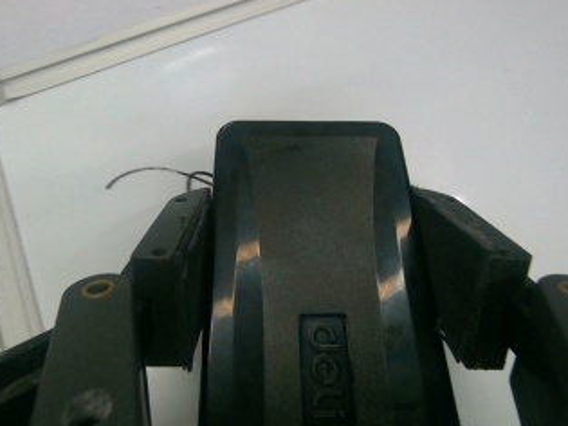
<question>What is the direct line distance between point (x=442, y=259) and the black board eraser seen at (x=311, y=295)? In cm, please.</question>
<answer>2.8 centimetres.</answer>
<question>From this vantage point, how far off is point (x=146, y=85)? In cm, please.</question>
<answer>14.7 centimetres.</answer>
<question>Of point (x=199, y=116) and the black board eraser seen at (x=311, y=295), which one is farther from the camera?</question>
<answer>Point (x=199, y=116).</answer>
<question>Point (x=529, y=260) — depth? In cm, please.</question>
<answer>6.6 centimetres.</answer>
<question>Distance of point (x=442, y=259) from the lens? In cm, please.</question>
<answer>8.0 centimetres.</answer>
